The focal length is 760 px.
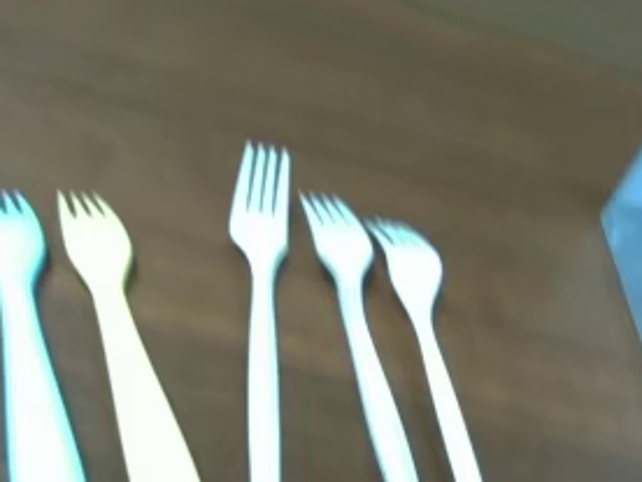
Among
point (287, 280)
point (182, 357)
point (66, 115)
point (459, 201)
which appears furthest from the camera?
point (459, 201)

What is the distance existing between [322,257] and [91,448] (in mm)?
132

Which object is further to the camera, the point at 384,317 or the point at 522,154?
the point at 522,154

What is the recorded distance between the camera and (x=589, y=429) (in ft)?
1.085

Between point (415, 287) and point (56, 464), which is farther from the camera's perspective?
point (415, 287)

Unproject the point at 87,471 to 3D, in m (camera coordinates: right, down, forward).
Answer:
(-0.076, 0.075, 0.252)

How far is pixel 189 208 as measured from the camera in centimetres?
35.6

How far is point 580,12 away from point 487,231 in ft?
0.941

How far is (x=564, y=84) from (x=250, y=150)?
0.295m

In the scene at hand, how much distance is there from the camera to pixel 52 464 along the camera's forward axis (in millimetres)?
245

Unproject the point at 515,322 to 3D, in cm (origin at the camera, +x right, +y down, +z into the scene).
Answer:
(9.3, 3.8, 36.5)

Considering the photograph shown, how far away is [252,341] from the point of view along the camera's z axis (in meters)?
0.308

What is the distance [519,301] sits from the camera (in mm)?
378

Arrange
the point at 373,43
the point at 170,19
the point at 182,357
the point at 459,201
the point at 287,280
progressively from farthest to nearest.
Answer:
the point at 373,43 → the point at 170,19 → the point at 459,201 → the point at 287,280 → the point at 182,357

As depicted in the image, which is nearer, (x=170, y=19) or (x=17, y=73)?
(x=17, y=73)

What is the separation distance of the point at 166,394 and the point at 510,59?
0.415 metres

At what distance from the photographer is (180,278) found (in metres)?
0.324

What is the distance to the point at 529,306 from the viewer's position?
1.236 feet

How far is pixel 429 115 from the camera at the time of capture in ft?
1.586

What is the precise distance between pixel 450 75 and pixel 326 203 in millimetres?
201

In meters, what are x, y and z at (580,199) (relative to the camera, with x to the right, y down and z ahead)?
(0.160, -0.026, 0.464)

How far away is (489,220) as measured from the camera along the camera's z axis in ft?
1.375

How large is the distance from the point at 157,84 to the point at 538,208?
231 mm
